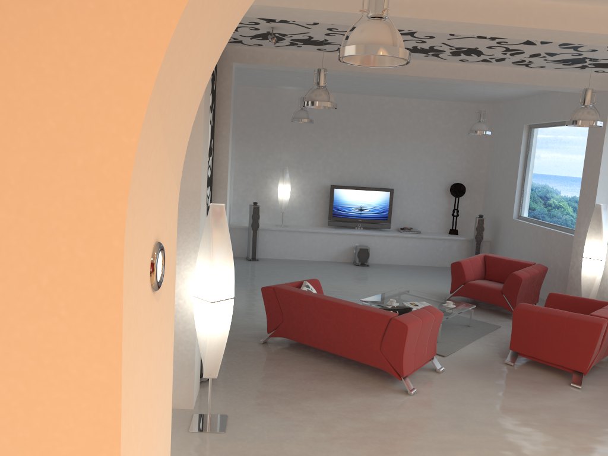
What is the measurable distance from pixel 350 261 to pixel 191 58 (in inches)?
401

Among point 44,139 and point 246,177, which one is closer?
point 44,139

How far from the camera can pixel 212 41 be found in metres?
1.11

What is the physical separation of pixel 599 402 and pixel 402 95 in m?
7.24

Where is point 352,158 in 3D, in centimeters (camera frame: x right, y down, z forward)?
(104, -150, 1134)

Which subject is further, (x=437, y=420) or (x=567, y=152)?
(x=567, y=152)

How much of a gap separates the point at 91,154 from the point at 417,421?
428cm

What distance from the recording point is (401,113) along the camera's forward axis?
11.3 metres

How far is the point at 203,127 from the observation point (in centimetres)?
413

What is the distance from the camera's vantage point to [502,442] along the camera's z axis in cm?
425

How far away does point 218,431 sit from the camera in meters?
4.13

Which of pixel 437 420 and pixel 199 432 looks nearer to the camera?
pixel 199 432

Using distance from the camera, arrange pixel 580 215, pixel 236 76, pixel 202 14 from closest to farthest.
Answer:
pixel 202 14 < pixel 580 215 < pixel 236 76

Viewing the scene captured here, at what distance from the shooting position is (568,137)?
8.68 meters

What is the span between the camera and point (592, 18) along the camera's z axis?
4207 mm

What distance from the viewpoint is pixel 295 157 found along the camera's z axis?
443 inches

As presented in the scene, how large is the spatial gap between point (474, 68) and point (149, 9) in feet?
22.6

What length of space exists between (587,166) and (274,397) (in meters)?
5.72

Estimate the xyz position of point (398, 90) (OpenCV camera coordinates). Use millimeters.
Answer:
(1801, -2631, 10078)

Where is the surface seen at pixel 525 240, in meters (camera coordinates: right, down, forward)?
(4.07, 0.23, 9.66)

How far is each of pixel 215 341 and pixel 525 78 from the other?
5506 millimetres

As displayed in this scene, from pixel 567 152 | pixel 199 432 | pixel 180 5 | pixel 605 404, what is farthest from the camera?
pixel 567 152

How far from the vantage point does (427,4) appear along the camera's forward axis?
411cm
